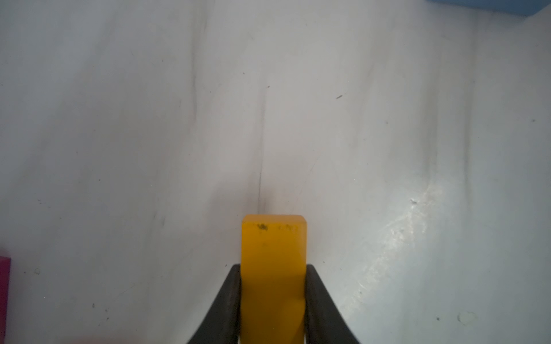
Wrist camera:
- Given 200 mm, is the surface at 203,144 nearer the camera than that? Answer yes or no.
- Yes
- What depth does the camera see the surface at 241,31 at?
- 130 mm
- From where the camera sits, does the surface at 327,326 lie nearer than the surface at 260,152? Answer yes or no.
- Yes
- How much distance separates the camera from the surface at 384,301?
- 119 mm
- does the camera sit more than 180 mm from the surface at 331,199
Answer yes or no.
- No
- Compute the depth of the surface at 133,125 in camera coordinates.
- 137 mm
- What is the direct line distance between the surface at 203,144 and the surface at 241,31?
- 76 mm
